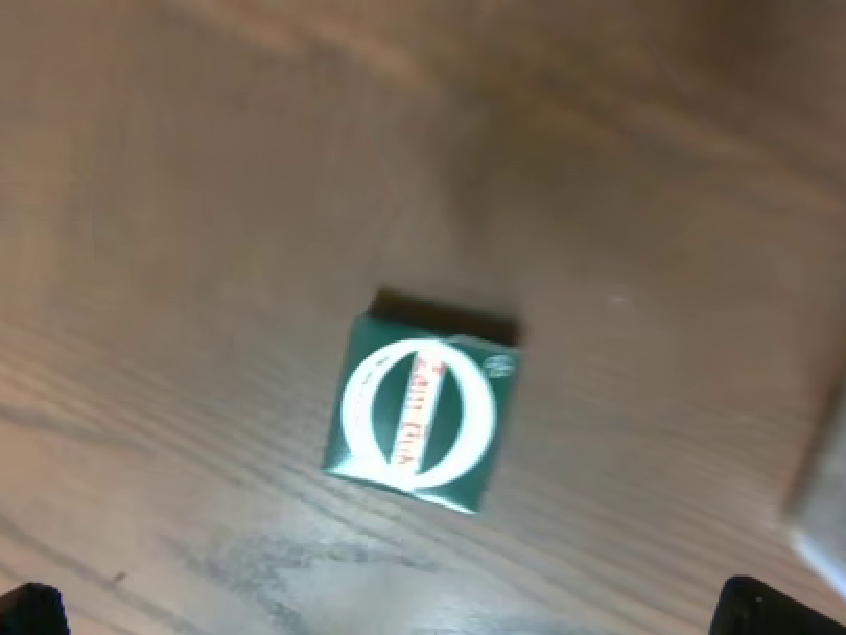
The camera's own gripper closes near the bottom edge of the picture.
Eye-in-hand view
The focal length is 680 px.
Still short of the small green Zam-Buk box at (425,379) after the jaws advance 100 millimetres straight ahead?
yes
Is the small green Zam-Buk box at (425,379) right of the gripper or left of it? Reply in plain English.
In the photo, the small green Zam-Buk box at (425,379) is found to the right of the gripper.
